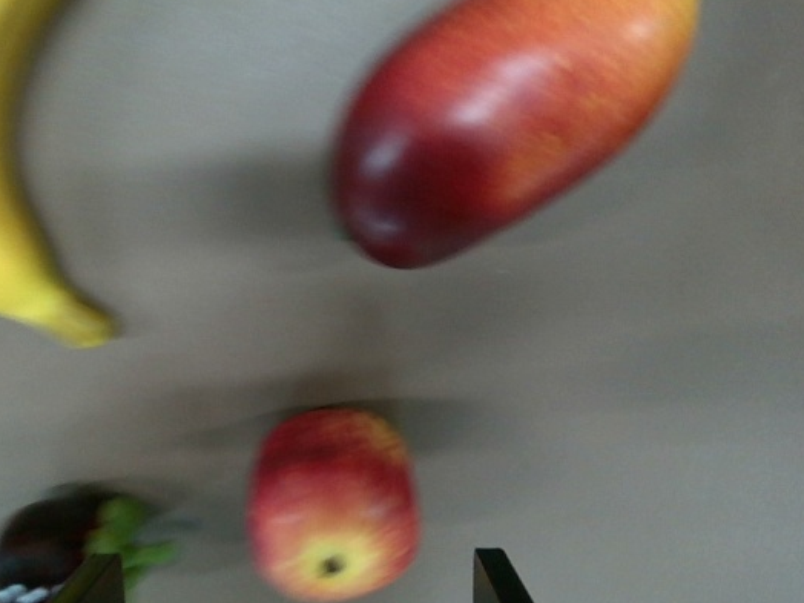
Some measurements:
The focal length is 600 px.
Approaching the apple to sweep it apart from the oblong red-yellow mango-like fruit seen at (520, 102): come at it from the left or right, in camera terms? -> right
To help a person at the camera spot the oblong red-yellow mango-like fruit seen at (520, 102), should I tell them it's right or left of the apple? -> right
